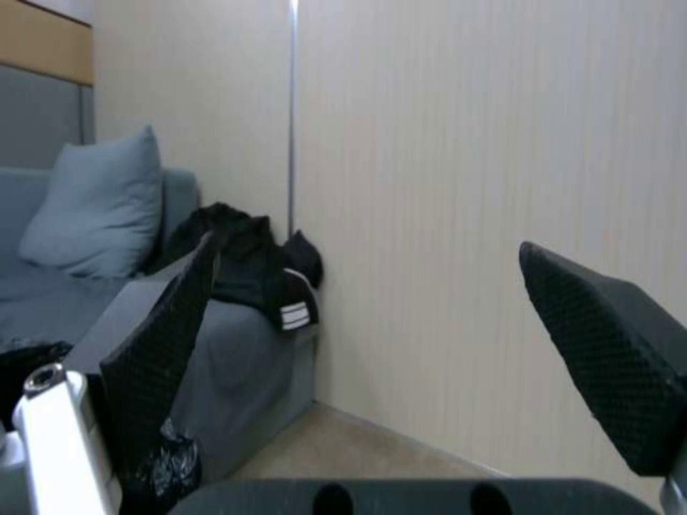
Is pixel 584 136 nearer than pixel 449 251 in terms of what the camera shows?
Yes

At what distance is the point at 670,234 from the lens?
0.656m

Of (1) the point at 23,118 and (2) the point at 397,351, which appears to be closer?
(2) the point at 397,351

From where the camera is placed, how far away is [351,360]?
1048 mm

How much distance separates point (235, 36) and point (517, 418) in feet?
3.974

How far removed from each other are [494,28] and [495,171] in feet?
0.788

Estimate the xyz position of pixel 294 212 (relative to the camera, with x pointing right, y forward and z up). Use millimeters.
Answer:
(-161, 1120, 112)

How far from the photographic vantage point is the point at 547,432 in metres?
0.784

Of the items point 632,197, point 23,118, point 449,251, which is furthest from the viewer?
point 23,118

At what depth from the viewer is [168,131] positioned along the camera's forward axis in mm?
1420

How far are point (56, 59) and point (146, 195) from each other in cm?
81.9

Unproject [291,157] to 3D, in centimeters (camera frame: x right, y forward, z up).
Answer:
(-16.9, 110.8, 24.0)

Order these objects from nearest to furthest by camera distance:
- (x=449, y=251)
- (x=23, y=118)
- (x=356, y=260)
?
(x=449, y=251)
(x=356, y=260)
(x=23, y=118)

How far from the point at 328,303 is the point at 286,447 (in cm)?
32.7

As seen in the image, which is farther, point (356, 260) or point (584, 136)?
point (356, 260)

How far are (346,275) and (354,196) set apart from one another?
0.175 metres

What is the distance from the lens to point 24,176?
48.19 inches

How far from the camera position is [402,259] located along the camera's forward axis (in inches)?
37.05

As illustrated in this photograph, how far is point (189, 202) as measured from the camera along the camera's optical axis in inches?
51.32

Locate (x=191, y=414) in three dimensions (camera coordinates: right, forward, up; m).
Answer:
(-0.290, 0.660, -0.221)

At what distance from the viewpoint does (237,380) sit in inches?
30.27

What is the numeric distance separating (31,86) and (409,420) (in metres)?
1.761

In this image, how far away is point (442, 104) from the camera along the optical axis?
860 millimetres
